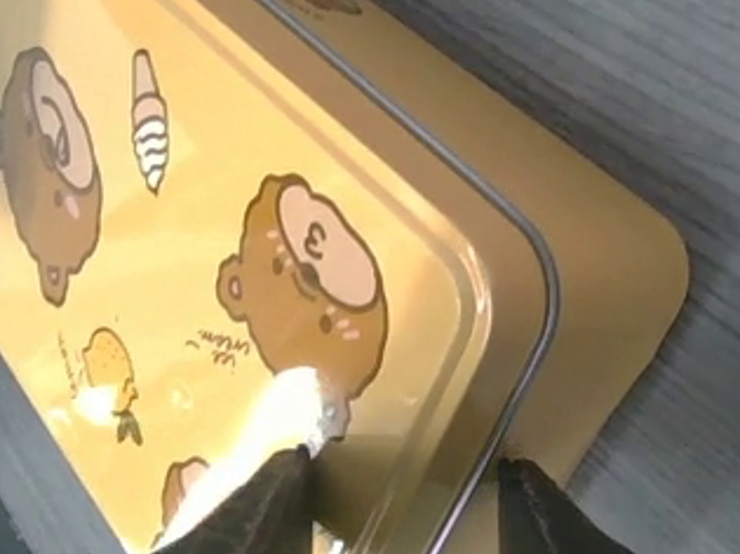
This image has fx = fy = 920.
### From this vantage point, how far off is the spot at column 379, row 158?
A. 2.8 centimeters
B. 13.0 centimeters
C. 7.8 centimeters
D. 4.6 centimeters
B. 13.0 centimeters

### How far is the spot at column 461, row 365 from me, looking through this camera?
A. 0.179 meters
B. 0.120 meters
B. 0.120 meters

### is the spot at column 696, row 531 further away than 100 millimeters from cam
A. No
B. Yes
B. Yes

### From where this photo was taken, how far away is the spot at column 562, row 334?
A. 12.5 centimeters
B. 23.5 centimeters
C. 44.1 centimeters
A. 12.5 centimeters

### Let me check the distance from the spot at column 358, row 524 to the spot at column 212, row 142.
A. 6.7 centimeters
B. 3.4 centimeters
A. 6.7 centimeters

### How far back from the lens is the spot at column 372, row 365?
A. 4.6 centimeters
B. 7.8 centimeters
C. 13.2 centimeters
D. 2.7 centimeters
C. 13.2 centimeters

